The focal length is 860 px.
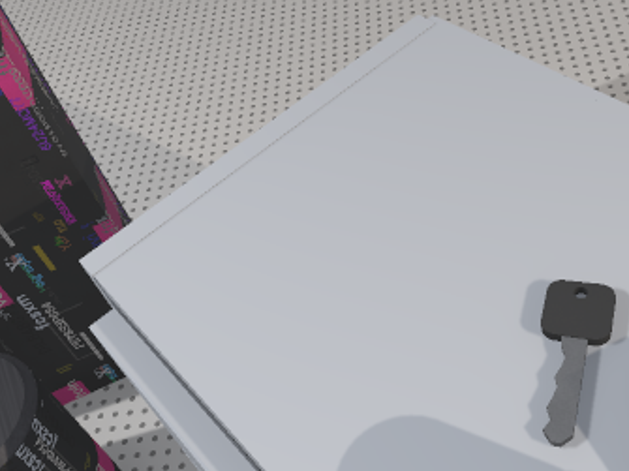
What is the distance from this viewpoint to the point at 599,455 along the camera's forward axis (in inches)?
8.49

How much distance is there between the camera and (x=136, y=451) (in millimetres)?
486

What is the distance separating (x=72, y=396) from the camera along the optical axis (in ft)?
1.694

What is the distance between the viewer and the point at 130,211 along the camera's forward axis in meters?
0.619

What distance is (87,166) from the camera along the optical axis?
44.2 centimetres

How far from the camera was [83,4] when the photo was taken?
83.1cm

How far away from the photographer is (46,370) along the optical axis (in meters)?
0.494

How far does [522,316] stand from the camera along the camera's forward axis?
0.248 metres

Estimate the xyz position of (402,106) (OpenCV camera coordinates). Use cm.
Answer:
(3.3, -4.9, 32.0)

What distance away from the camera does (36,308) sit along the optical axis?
1.509ft
